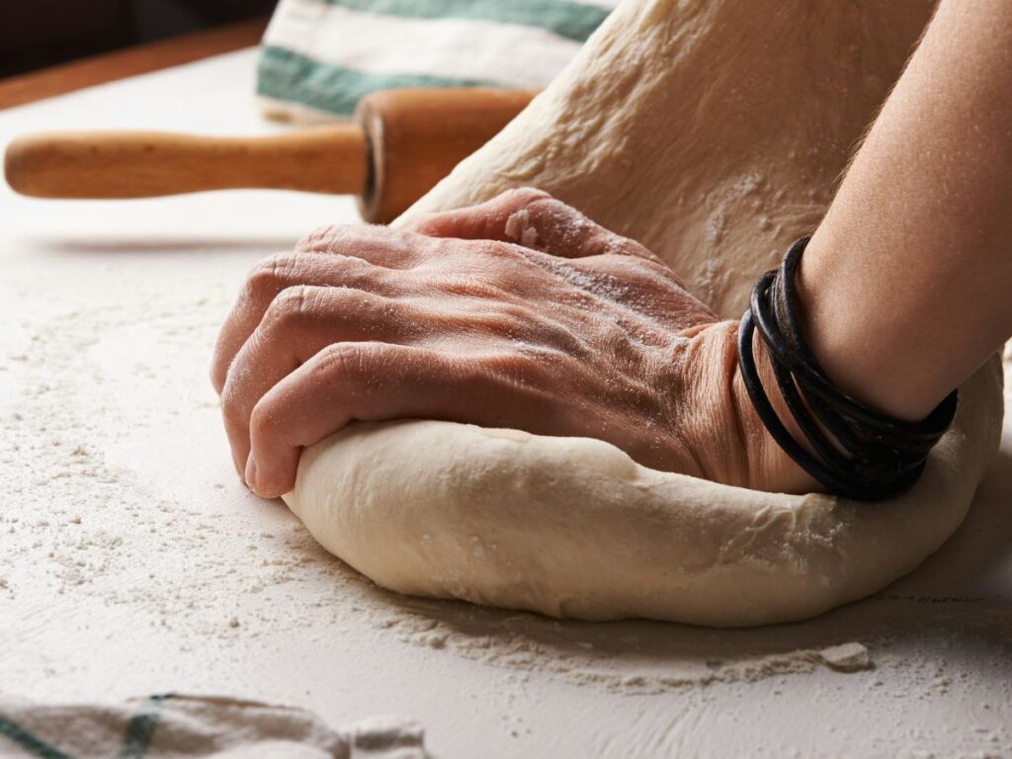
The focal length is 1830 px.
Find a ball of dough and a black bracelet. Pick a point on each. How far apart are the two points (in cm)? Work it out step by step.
Ball of dough: at (620, 520), depth ≈ 46.3 cm
Black bracelet: at (825, 407), depth ≈ 47.6 cm
Difference across the image ≈ 6.1 cm
Depth difference = 47.6 − 46.3 = 1.3 cm
Total distance = √(difference across the image² + depth difference²) = √(6.1² + 1.3²) = 6.2 cm
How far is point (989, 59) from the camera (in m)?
0.42
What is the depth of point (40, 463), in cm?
55.6
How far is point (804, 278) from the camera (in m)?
0.49
